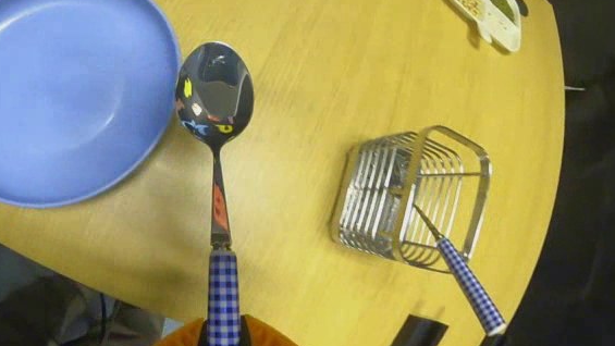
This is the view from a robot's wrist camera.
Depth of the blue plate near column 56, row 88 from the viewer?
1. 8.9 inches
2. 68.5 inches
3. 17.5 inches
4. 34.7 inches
1
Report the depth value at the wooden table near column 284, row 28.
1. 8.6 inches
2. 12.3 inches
2
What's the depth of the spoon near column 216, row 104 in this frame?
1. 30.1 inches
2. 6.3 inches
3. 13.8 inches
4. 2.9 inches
2
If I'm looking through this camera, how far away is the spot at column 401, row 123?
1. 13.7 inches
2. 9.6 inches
1
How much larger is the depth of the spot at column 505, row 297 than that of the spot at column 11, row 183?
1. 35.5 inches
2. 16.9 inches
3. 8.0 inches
3
